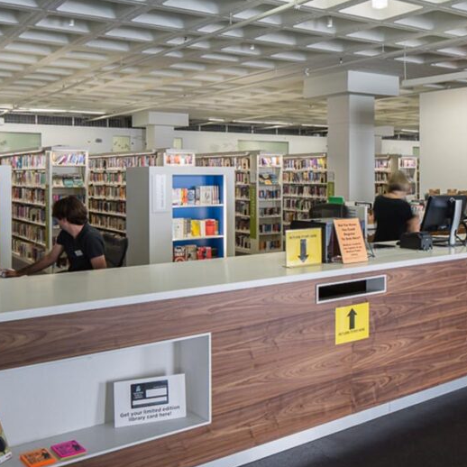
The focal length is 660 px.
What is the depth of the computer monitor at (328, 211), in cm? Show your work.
Endpoints: (309, 210), (349, 210)
Real span ~ 40.1 cm
Span in pixels = 349 - 309 = 40 px
Distance from the camera = focal length * real span / span in pixels = 660 * 40.1 / 40 = 661.6 cm
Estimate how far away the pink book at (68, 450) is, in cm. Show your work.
Endpoints: (53, 452), (83, 446)
Real span ~ 13.7 cm
Span in pixels = sqrt((83 - 53)**2 + (452 - 446)**2) = 31 px
Distance from the camera = focal length * real span / span in pixels = 660 * 13.7 / 31 = 291.7 cm
